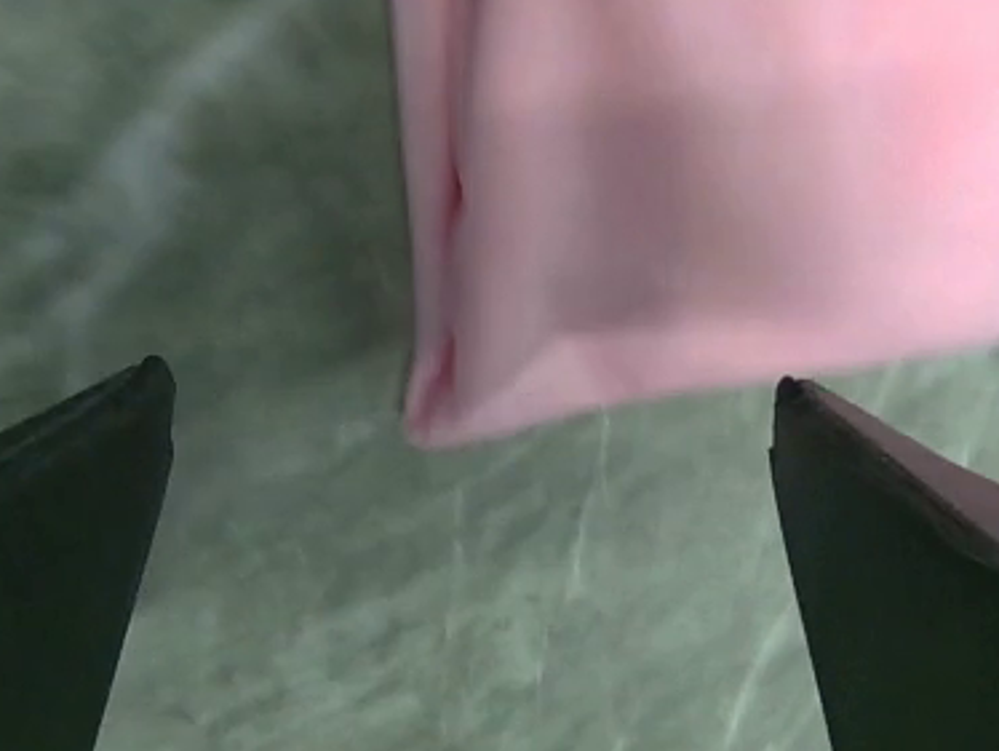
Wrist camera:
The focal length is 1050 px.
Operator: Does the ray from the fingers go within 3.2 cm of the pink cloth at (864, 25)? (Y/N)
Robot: N
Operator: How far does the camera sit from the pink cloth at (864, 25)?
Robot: 17.0 cm
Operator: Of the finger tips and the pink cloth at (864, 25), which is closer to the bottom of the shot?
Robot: the finger tips
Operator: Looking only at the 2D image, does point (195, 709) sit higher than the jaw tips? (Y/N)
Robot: N
